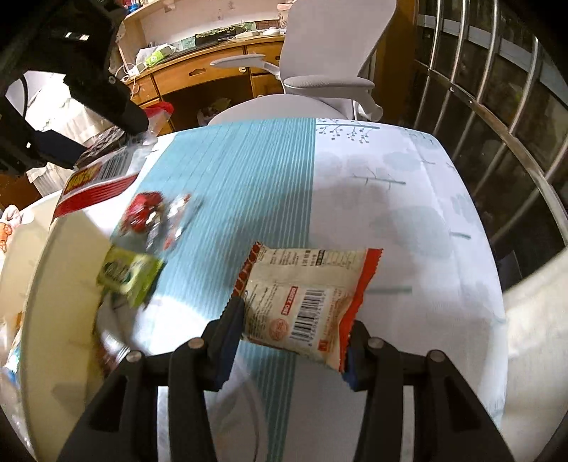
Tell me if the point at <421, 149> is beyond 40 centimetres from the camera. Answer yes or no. No
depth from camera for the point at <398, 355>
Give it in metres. 0.065 metres
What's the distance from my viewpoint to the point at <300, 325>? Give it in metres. 0.092 metres
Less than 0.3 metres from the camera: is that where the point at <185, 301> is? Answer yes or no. Yes
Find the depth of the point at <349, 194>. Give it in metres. 0.195 metres
